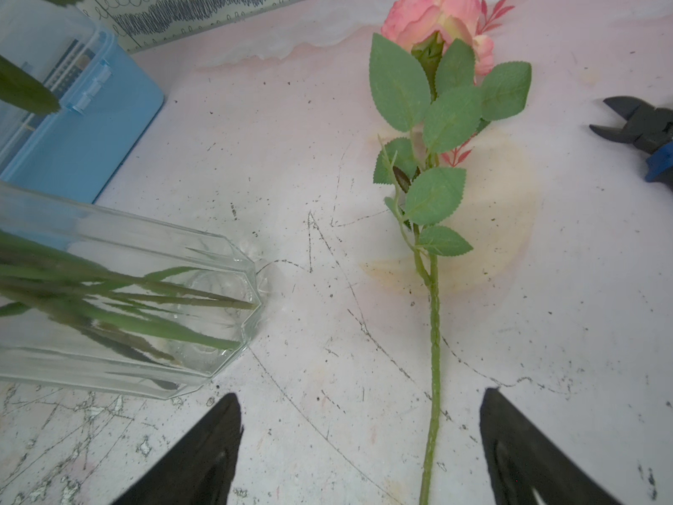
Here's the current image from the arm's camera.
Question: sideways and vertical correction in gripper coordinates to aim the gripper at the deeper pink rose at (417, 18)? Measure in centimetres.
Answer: 3.6 centimetres right; 12.8 centimetres up

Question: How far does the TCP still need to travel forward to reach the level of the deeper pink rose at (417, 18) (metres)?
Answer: 0.154 metres

